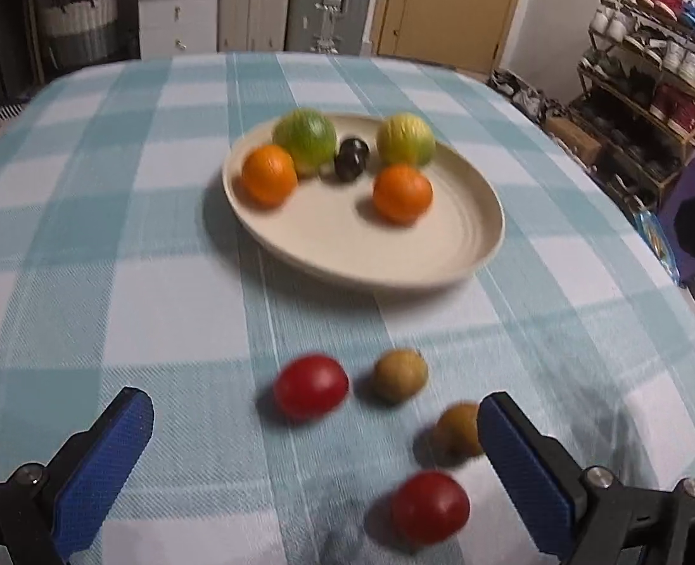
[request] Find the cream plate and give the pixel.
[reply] (408,256)
